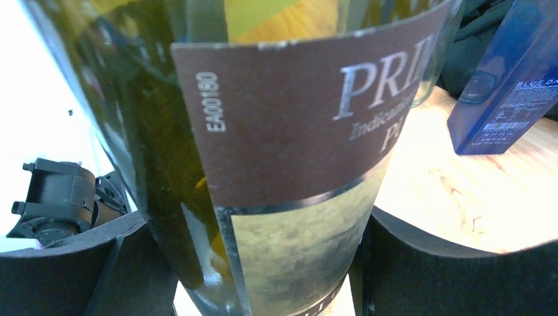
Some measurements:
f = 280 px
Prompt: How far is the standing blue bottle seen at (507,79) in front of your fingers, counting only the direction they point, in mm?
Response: 141 mm.

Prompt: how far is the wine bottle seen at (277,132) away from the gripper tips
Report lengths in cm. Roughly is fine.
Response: 10 cm.

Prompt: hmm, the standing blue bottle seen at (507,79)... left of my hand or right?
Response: Right.

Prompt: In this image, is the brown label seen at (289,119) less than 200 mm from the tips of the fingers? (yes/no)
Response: Yes.

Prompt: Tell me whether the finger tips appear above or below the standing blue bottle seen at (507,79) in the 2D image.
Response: Below.

